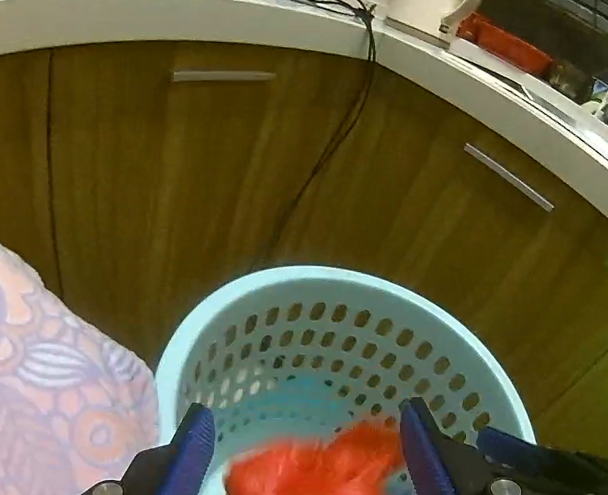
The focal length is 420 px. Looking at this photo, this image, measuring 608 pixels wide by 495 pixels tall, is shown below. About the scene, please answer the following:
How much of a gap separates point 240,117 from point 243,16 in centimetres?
14.1

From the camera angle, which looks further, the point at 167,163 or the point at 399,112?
the point at 399,112

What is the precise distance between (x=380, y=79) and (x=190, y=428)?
58.9 centimetres

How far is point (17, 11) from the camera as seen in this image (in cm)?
24.0

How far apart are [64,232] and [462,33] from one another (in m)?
1.064

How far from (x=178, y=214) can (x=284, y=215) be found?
8.48 inches

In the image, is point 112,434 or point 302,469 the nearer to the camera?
point 112,434

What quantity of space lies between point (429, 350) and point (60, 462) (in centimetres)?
29.6

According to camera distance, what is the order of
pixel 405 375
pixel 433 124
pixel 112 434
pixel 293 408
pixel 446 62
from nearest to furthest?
1. pixel 112 434
2. pixel 405 375
3. pixel 293 408
4. pixel 446 62
5. pixel 433 124

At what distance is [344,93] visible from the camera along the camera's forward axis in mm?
601

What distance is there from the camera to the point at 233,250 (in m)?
0.677

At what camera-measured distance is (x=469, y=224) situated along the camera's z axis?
549 millimetres

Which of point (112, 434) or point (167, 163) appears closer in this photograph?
point (112, 434)

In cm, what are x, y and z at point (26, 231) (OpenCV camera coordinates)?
(-30.3, -2.8, 38.6)

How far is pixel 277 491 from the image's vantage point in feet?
0.584

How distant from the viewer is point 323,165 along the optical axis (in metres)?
0.682

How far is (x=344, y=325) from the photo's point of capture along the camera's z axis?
0.352m

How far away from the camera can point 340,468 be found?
184 millimetres

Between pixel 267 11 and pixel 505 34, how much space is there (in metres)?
0.787

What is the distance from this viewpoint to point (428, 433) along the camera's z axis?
9.5 cm

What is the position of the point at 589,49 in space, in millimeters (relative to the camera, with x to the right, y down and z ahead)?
(711, -534, 790)

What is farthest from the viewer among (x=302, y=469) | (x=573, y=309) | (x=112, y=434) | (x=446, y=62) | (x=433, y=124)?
(x=433, y=124)

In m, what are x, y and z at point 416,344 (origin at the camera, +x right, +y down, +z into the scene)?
(0.097, 0.082, 0.343)
